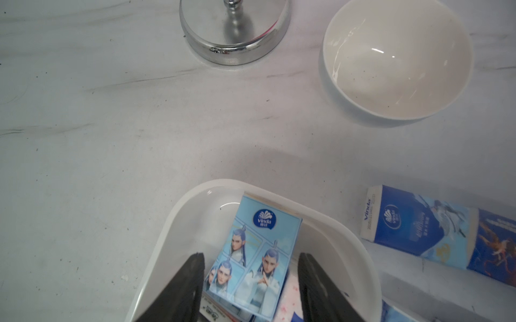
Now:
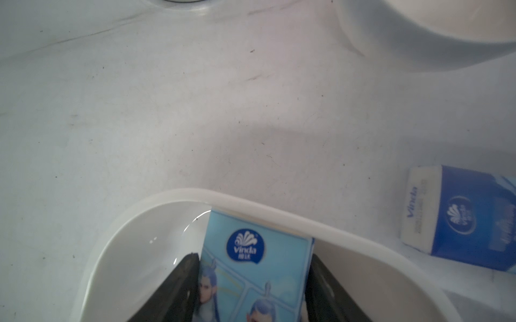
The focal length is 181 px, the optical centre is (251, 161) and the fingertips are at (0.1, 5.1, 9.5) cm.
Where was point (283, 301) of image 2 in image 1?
[283, 251]
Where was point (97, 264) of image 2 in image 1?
[170, 225]
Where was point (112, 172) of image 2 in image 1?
[163, 171]
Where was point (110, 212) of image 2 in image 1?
[159, 199]
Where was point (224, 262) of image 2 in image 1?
[251, 227]
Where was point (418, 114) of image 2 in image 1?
[374, 152]
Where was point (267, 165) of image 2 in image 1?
[272, 176]
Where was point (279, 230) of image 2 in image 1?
[285, 212]
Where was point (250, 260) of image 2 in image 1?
[267, 227]
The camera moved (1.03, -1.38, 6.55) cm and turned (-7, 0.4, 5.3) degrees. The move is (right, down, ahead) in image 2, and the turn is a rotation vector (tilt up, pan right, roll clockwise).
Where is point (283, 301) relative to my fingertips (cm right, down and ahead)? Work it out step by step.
Match in image 1: (283, 251)
Lens distortion: small
With the camera's turn undone = (283, 251) rotated by (7, -0.4, -5.3) degrees = (287, 222)
Parallax in y = 222 − 301 = -79 px
Pixels from centre = 222 − 161 = 61 px
Depth = (focal length × move down − pixels from centre × move ahead) ÷ parallax = (181 × (-1.38) − 61 × 6.55) ÷ (-79) = (-249.78 − 399.55) ÷ (-79) = -649.33 ÷ (-79) = 8.2 cm
Right of the camera ≈ 1.5 cm
Down from the camera ≈ 6.0 cm
Offset = (right, down, depth) − fingertips = (1.5, 6.0, 8.2) − (0.1, 5.1, 9.5) = (1.4, 0.9, -1.3) cm
Would closing now pinch that exact spot? yes
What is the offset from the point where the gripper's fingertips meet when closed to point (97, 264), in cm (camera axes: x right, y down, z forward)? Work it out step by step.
Match in image 1: (170, 225)
Lens distortion: small
With the camera's turn undone = (170, 225) rotated by (7, -0.4, -5.3) degrees = (177, 208)
Parallax in x = 177 − 97 = 80 px
Pixels from centre = 177 − 251 = -74 px
Depth = (focal length × move right − pixels from centre × move ahead) ÷ parallax = (181 × 1.03 − (-74) × 6.55) ÷ 80 = (186.43 − (-484.7)) ÷ 80 = 671.13 ÷ 80 = 8.4 cm
Right of the camera ≈ -7.2 cm
Down from the camera ≈ 4.5 cm
Offset = (right, down, depth) − fingertips = (-7.2, 4.5, 8.4) − (0.1, 5.1, 9.5) = (-7.3, -0.6, -1.1) cm
Would closing now pinch that exact spot? no
